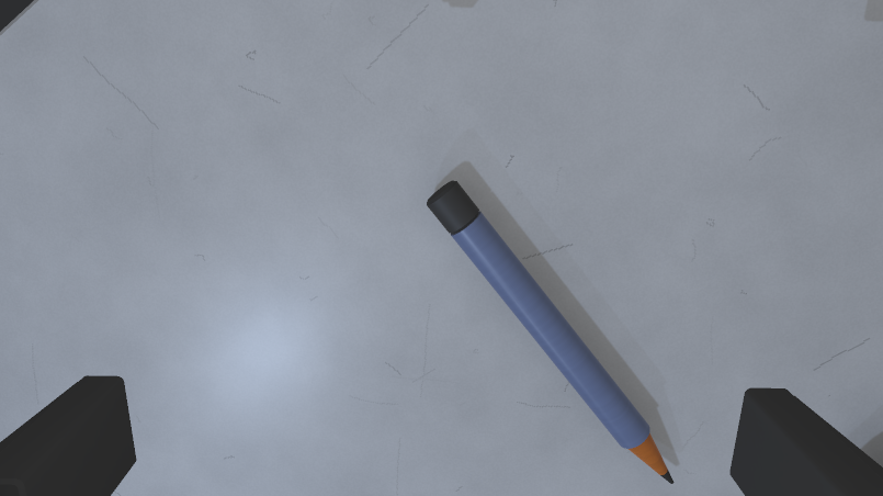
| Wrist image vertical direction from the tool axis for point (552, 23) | up |
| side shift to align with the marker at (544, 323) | right by 39 millimetres |
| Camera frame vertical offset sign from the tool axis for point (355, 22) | up |
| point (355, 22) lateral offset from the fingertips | left by 26 millimetres |
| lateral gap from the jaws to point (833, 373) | right by 146 millimetres |
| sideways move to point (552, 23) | right by 38 millimetres |
